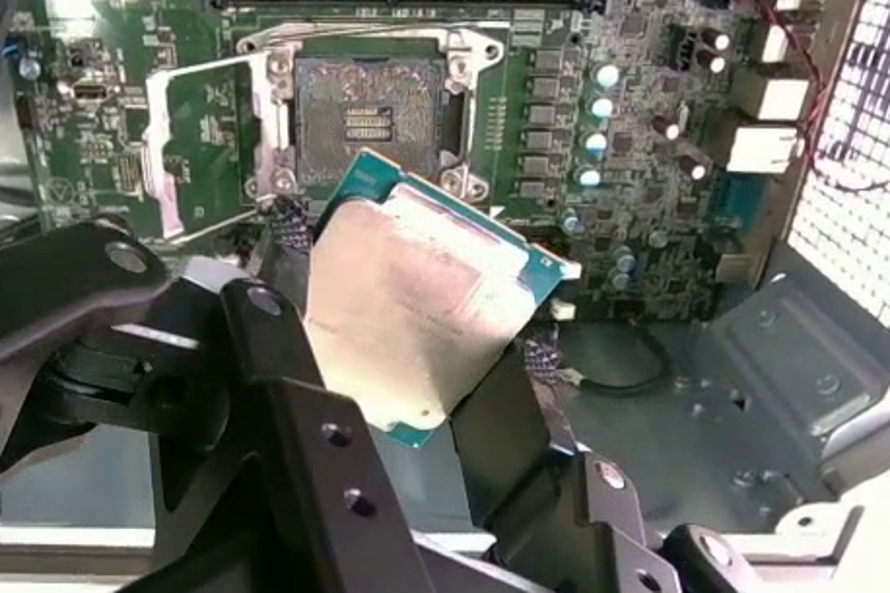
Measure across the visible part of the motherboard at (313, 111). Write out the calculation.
Actual size ≈ 30.0 cm
Endpoints: (18, 111), (801, 111)
Size in pixels = 801 − 18 = 783 px
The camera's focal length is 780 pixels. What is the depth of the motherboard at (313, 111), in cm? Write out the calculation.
Depth = focal length × actual size / size in pixels = 780 × 30.0 / 783 = 29.9 cm
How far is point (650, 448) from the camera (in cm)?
28.3
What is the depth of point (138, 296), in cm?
9.8
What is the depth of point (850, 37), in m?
0.26
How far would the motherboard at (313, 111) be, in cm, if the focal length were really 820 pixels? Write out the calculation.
Depth = focal length × actual size / size in pixels = 820 × 30.0 / 783 = 31.4 cm
